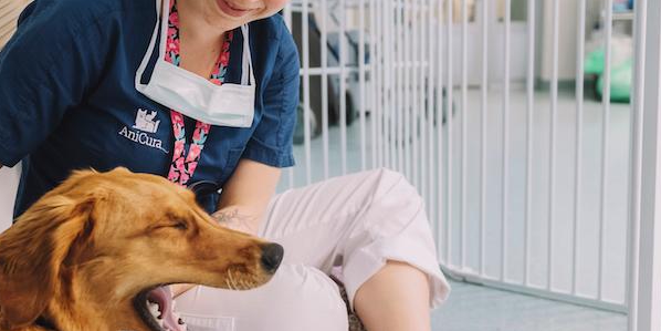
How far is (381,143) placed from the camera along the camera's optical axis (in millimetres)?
3493

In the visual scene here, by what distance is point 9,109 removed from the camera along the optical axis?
4.64 feet

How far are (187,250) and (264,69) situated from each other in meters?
0.65

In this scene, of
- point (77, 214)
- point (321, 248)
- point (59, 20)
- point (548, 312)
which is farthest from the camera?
point (548, 312)

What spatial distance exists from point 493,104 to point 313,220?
6714 mm

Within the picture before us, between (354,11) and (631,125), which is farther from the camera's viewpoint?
(354,11)

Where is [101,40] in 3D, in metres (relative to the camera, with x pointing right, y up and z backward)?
(-0.38, 0.21, -1.51)

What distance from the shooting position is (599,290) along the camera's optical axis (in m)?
2.62

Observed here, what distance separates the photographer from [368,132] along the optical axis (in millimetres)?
5919

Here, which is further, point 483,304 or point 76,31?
point 483,304

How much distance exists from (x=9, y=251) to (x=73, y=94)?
1.62ft

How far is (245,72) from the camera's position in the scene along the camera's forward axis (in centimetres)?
169

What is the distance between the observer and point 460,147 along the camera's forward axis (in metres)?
3.10

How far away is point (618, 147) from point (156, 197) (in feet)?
17.3

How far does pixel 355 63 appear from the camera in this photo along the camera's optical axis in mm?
6607

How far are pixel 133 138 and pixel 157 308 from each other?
16.9 inches

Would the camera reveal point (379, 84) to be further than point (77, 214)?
Yes

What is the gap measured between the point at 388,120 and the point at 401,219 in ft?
5.29

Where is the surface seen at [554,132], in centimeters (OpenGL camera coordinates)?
(65, 9, -279)

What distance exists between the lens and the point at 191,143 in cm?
165

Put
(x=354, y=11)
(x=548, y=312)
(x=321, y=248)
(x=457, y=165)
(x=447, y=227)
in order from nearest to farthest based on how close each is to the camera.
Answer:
(x=321, y=248) < (x=548, y=312) < (x=447, y=227) < (x=457, y=165) < (x=354, y=11)

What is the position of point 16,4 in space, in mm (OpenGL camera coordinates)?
(-681, 349, -1958)

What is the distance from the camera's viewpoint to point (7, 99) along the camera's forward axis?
4.64 ft
